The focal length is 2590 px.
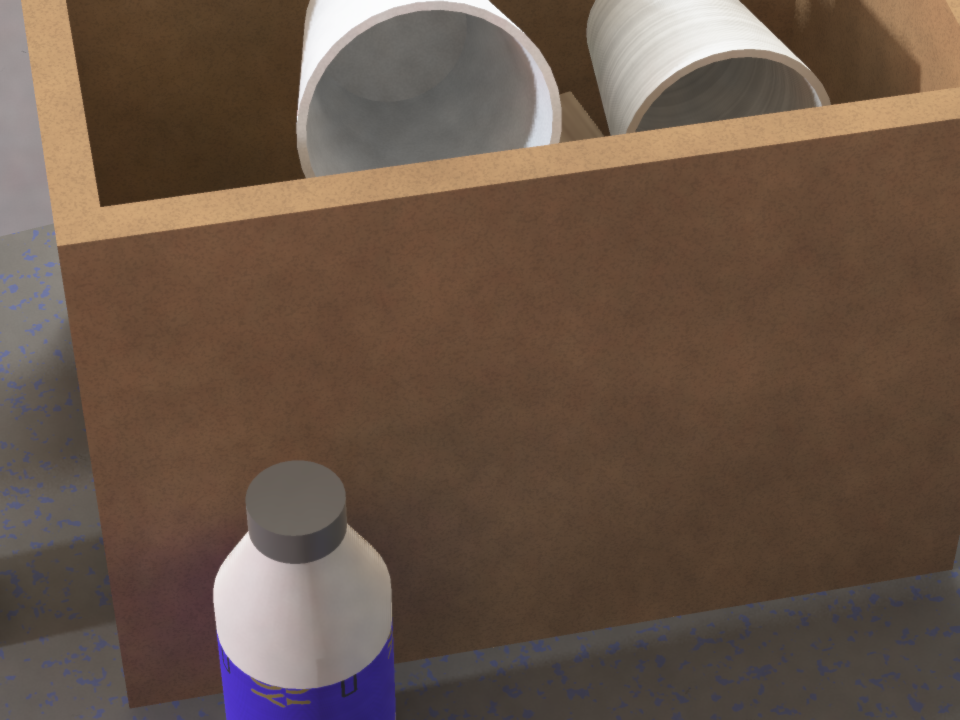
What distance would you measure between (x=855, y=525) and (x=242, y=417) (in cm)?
23.5

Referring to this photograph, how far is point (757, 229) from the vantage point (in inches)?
31.26

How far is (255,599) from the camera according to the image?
784mm

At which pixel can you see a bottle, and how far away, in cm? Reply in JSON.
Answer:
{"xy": [304, 607], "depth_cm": 78.1}

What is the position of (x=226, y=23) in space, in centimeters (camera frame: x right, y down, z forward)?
(-9.1, -12.1, 93.0)

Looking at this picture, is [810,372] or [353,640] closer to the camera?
[353,640]

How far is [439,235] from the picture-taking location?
0.767 metres

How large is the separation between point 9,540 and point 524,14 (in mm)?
271

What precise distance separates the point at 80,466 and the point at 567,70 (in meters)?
0.237

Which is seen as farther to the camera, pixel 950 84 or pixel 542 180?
pixel 950 84

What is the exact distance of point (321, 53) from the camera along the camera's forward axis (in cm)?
79.9

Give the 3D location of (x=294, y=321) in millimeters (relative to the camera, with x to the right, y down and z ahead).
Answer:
(-56, -12, 780)

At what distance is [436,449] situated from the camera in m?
0.834

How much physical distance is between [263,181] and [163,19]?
89 millimetres

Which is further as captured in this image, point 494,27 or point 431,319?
point 494,27

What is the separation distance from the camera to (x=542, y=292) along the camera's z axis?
79.3 centimetres

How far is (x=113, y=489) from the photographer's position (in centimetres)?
81.5

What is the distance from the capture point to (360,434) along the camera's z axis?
82.2 centimetres
